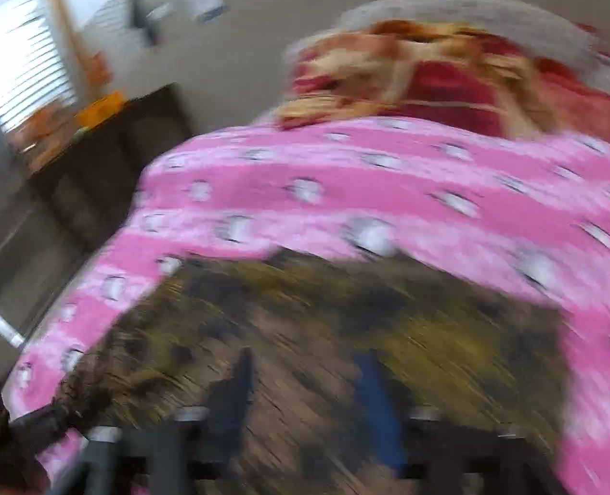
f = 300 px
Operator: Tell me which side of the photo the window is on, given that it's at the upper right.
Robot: The window is at the upper left of the photo, not the upper right.
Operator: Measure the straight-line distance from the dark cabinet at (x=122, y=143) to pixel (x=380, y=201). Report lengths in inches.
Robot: 65.9
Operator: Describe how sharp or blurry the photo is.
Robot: The photo is noticeably blurred, as if the camera was moving.
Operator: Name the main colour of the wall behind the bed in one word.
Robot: Grey
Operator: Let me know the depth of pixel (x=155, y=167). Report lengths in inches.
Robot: 20.7
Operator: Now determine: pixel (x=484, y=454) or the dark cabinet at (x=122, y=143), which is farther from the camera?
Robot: dark cabinet at (x=122, y=143)
